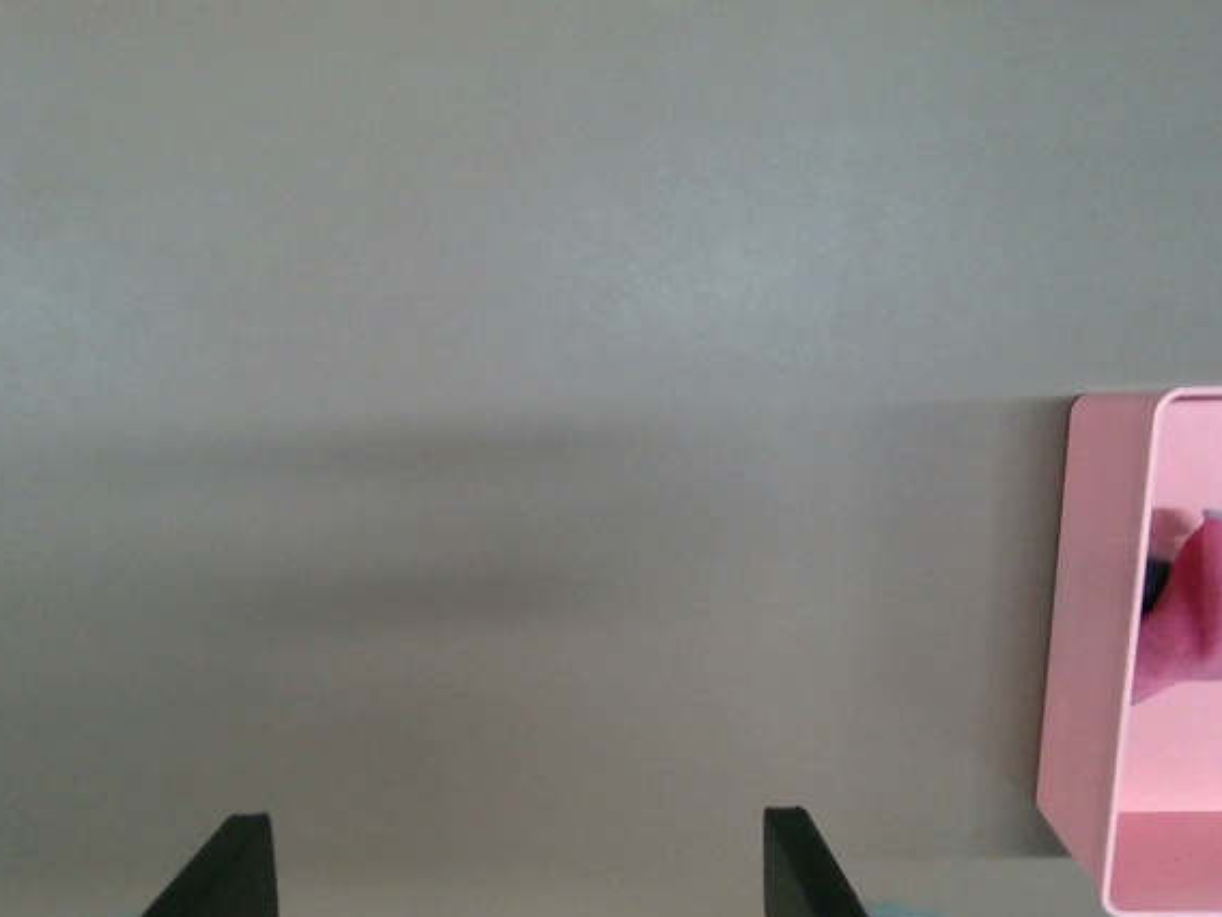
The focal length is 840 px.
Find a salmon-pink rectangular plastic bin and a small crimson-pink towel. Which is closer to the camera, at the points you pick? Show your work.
Salmon-pink rectangular plastic bin: at (1147, 786), depth ≈ 58.6 cm
Small crimson-pink towel: at (1201, 633), depth ≈ 48.6 cm
Compare the depths: 48.6 < 58.6
Answer: small crimson-pink towel
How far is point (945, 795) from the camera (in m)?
0.597
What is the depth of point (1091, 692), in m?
0.516
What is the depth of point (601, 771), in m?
0.602
